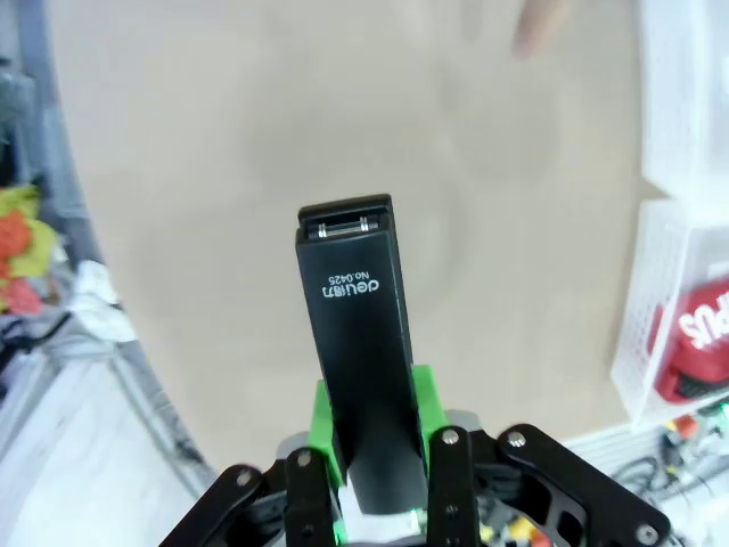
- Any idea how wide the small black stapler is in millimetres?
= 26
